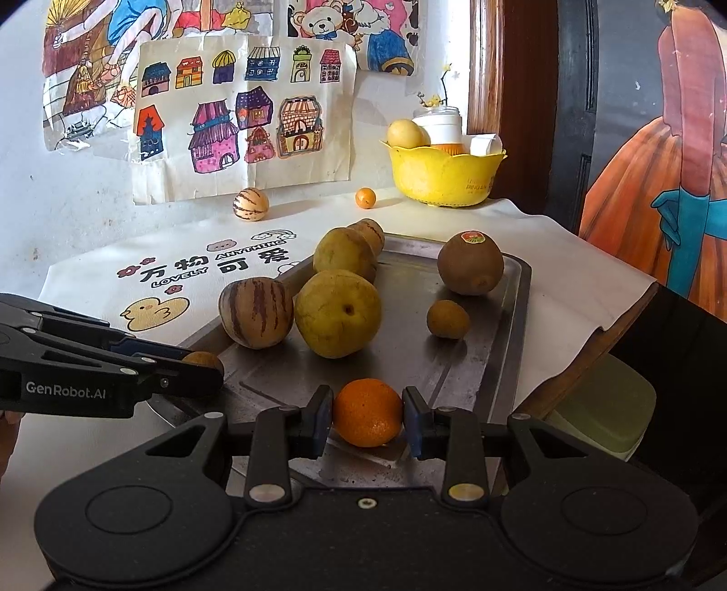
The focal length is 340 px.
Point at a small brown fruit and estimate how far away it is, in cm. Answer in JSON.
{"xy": [448, 319], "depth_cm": 22.1}
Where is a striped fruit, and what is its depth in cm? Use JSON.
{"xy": [251, 203], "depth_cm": 44.1}
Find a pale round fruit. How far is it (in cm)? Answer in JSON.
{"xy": [405, 133], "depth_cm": 45.6}
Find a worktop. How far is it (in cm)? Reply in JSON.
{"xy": [98, 274], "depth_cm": 32.8}
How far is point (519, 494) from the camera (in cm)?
5.3
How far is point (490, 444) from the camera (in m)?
0.09
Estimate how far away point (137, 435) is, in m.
0.16
